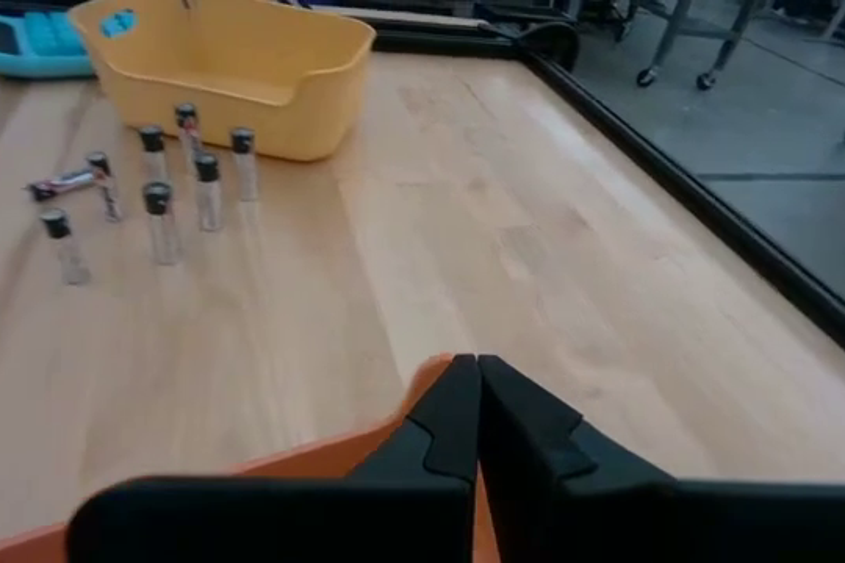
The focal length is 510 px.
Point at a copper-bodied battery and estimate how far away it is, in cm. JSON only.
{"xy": [99, 163], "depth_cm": 28.6}
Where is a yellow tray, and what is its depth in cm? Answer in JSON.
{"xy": [258, 60], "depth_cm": 47.3}
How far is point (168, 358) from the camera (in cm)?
24.4
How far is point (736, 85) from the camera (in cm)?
338.7
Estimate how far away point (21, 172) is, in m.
0.331
